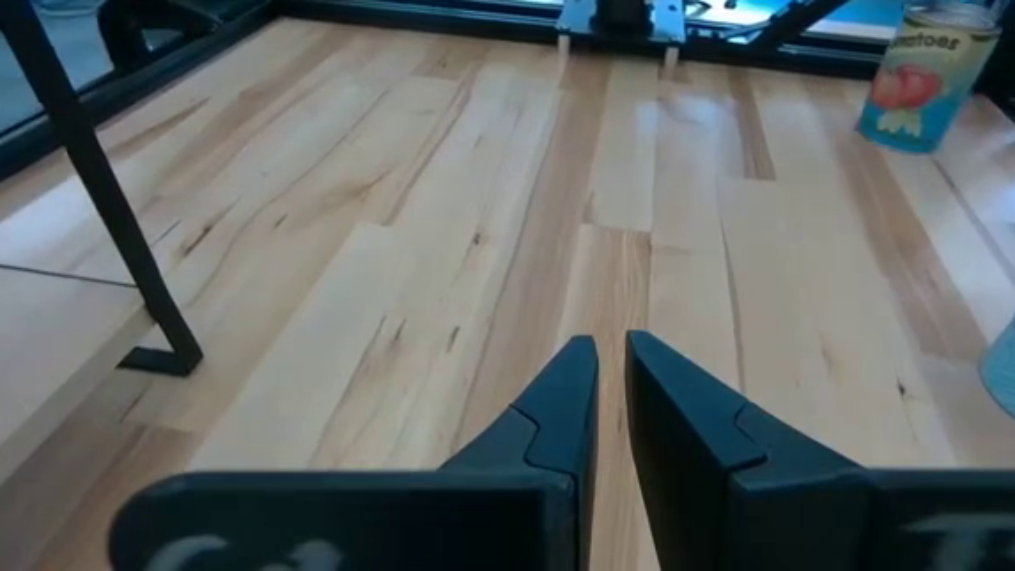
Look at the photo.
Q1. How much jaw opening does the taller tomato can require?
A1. 6.7cm

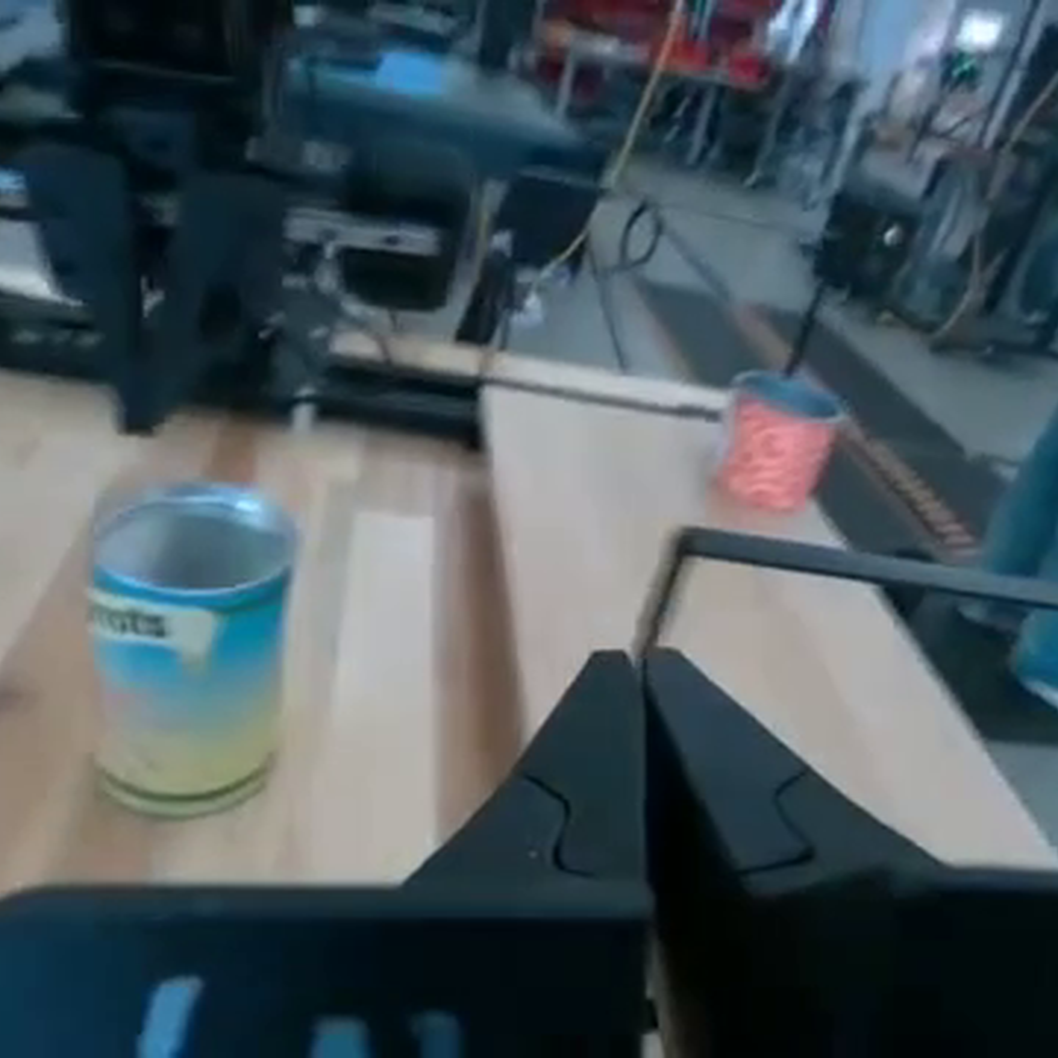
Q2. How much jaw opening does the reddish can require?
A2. 5.9cm

